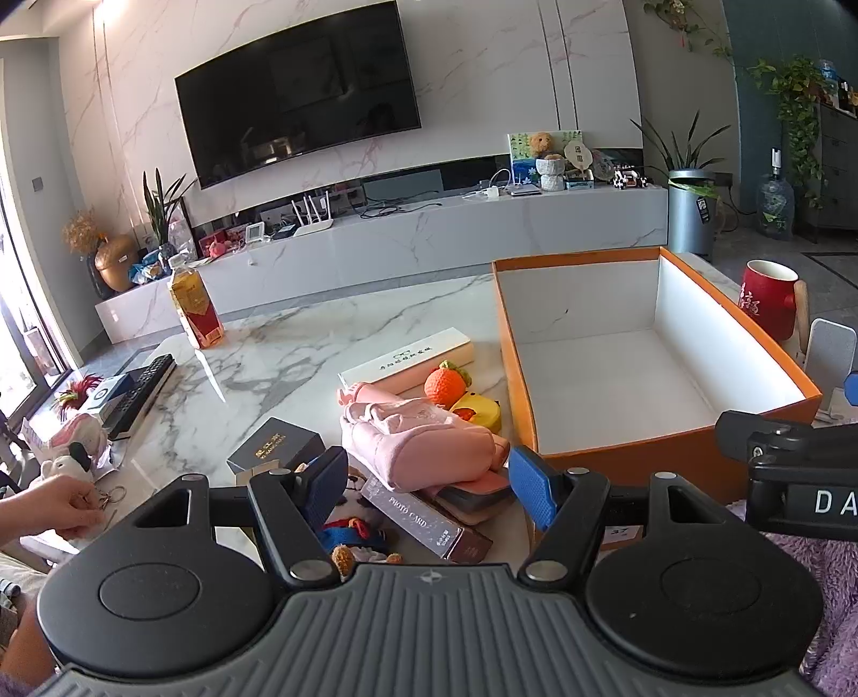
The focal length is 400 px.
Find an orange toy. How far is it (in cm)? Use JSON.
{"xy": [444, 386], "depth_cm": 40.2}
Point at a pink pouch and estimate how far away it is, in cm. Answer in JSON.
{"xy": [424, 440], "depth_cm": 24.9}
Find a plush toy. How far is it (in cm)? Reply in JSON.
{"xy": [354, 531], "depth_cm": 25.9}
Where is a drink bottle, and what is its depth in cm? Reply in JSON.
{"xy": [194, 309], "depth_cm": 64.0}
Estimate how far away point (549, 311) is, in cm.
46.8
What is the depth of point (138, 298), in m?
1.940
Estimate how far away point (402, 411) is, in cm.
28.7
